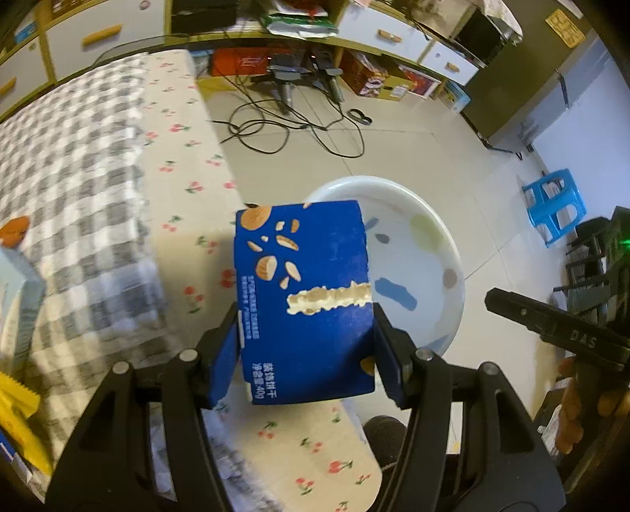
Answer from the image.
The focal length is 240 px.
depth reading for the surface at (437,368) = 6.4cm
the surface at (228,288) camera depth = 14.4cm
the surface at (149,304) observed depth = 12.2cm
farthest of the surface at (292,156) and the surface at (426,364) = the surface at (292,156)
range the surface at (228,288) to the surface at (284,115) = 65.9cm
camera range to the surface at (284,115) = 65.1cm
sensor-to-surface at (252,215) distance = 10.6cm
